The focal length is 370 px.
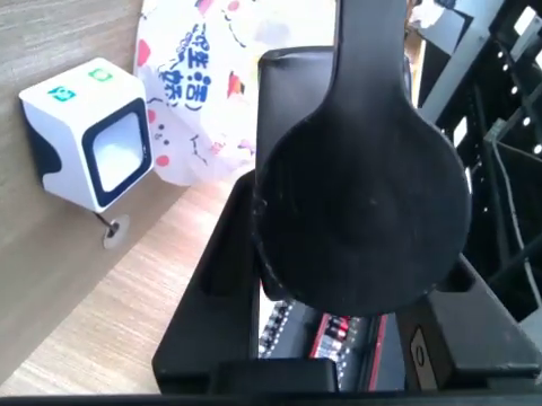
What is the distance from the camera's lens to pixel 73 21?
32.0 centimetres

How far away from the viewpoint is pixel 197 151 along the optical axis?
455 mm

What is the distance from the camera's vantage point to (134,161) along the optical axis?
390 millimetres

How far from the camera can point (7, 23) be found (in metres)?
0.268

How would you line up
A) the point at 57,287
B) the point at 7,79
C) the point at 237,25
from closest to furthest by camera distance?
the point at 7,79, the point at 237,25, the point at 57,287

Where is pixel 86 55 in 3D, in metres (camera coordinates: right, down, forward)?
(-0.173, -0.139, 0.351)

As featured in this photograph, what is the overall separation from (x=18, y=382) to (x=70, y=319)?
9.3 cm

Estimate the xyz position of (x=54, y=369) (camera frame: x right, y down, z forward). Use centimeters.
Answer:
(-27.9, 21.6, 48.7)

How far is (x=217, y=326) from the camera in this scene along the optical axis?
0.254ft

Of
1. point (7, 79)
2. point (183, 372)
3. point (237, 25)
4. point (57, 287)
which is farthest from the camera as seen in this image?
point (57, 287)

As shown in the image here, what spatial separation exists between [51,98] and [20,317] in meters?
0.282

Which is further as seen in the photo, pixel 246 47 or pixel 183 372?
pixel 246 47

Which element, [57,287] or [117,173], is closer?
[117,173]

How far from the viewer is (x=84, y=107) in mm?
310

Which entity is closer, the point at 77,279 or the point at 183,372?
the point at 183,372

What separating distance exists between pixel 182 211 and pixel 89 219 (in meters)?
0.254

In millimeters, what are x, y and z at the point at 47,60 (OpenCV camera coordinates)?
(-186, -120, 313)

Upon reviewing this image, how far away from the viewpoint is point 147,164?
0.409 meters

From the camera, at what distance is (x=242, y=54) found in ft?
1.196

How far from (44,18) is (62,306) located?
37.6 centimetres

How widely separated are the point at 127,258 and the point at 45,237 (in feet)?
0.705

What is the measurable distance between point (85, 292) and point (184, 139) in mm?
292

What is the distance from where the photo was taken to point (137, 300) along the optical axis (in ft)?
1.910
